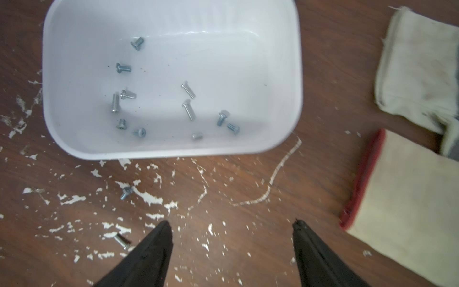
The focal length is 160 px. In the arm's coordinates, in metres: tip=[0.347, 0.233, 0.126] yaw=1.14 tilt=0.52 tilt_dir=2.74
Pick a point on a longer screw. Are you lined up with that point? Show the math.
Longer screw: at (187, 106)
Spot straight below the gripper: (233, 186)
Offset right in the image ≈ -0.062 m
Offset up in the image ≈ 0.098 m
Image right, in the arm's axes = (cos(yaw), sin(yaw)) = (cos(1.14), sin(1.14)) = (0.418, 0.909)
Image up, in the arm's axes = (-sin(yaw), cos(yaw)) = (-0.909, 0.418)
Move = offset right * image right + offset up * image up = -0.062 * (0.418, 0.909) + 0.098 * (-0.909, 0.418) = (-0.115, -0.015) m
Target = tip + move = (0.347, 0.233) + (-0.115, -0.015) = (0.232, 0.218) m
Distance to move = sqrt((-0.115)^2 + (-0.015)^2) = 0.116 m
Lined up (within 0.02 m)? 0.116 >= 0.02, so no
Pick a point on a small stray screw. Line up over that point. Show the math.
Small stray screw: at (232, 127)
Spot straight below the gripper: (233, 186)
Offset right in the image ≈ -0.003 m
Offset up in the image ≈ 0.073 m
Image right, in the arm's axes = (cos(yaw), sin(yaw)) = (cos(1.14), sin(1.14)) = (0.418, 0.909)
Image up, in the arm's axes = (-sin(yaw), cos(yaw)) = (-0.909, 0.418)
Move = offset right * image right + offset up * image up = -0.003 * (0.418, 0.909) + 0.073 * (-0.909, 0.418) = (-0.068, 0.028) m
Target = tip + move = (0.347, 0.233) + (-0.068, 0.028) = (0.279, 0.261) m
Distance to move = sqrt((-0.068)^2 + 0.028^2) = 0.074 m
Already lined up (within 0.02 m)? 0.074 >= 0.02, so no
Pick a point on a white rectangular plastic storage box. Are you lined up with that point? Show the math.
White rectangular plastic storage box: at (225, 45)
Spot straight below the gripper: (233, 186)
Offset right in the image ≈ -0.012 m
Offset up in the image ≈ 0.172 m
Image right, in the arm's axes = (cos(yaw), sin(yaw)) = (cos(1.14), sin(1.14)) = (0.418, 0.909)
Image up, in the arm's axes = (-sin(yaw), cos(yaw)) = (-0.909, 0.418)
Move = offset right * image right + offset up * image up = -0.012 * (0.418, 0.909) + 0.172 * (-0.909, 0.418) = (-0.161, 0.061) m
Target = tip + move = (0.347, 0.233) + (-0.161, 0.061) = (0.186, 0.294) m
Distance to move = sqrt((-0.161)^2 + 0.061^2) = 0.172 m
Lined up (within 0.02 m)? 0.172 >= 0.02, so no
